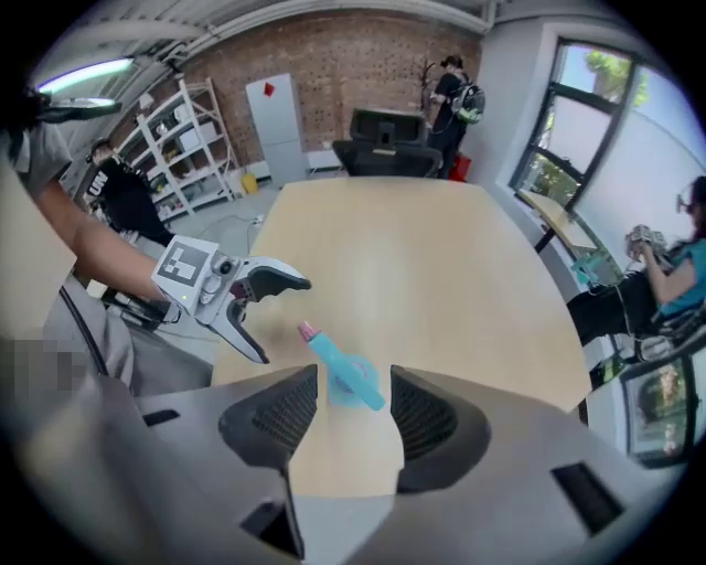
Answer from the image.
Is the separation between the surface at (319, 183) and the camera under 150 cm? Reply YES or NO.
YES
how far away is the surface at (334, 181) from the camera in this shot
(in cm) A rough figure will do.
It's roughly 65 cm from the lens.
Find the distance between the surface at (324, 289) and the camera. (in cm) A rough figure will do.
39 cm, roughly.
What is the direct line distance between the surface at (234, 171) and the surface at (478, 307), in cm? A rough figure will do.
About 308 cm.
